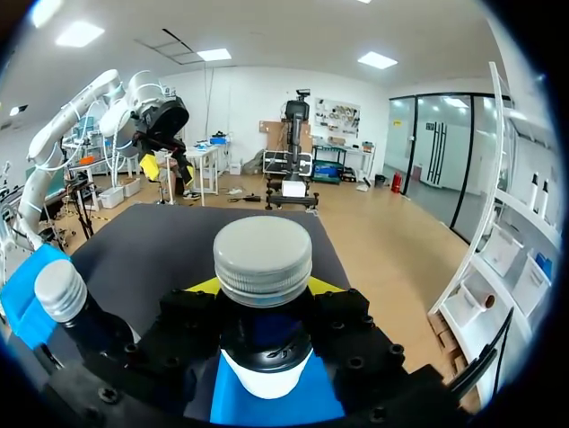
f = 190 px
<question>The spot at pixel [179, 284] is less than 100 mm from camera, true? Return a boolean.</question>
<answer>false</answer>
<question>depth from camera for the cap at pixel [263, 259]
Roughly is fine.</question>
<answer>Somewhere near 73 mm.</answer>
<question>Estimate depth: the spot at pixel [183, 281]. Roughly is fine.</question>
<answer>The depth is 304 mm.</answer>
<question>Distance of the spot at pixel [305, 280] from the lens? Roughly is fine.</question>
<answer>Around 85 mm.</answer>
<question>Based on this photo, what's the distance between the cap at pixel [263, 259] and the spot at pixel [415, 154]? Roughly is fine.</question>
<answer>4325 mm or so.</answer>
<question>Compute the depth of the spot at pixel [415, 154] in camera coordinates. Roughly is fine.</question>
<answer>3141 mm.</answer>
